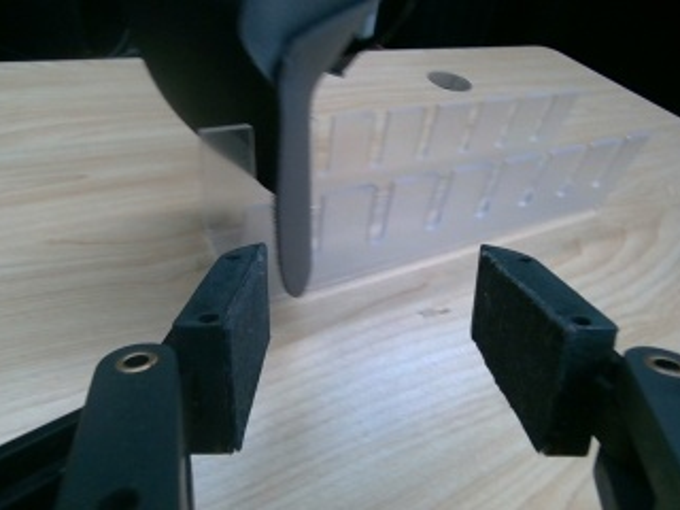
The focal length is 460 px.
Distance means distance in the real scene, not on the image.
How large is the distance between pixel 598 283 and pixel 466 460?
16.6 centimetres

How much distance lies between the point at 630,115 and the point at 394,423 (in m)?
0.49

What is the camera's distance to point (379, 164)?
30.5 centimetres

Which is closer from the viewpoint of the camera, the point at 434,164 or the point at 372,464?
the point at 372,464

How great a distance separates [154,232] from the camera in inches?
10.37

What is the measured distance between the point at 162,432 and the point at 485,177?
237mm

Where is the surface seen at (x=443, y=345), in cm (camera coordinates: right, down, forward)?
(5.4, 4.7, 24.1)

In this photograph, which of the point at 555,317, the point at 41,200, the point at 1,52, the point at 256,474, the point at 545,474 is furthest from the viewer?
the point at 1,52

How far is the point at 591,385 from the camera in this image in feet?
0.24

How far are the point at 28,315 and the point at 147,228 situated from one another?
7.7 cm

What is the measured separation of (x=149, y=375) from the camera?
64 mm

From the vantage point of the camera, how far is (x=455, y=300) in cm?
26.6

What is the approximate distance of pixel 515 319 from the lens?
0.283 feet

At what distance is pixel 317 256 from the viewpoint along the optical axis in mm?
234

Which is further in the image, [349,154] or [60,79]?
[60,79]

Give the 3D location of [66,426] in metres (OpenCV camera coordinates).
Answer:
(-0.038, 0.024, 0.063)

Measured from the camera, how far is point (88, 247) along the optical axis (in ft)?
0.81
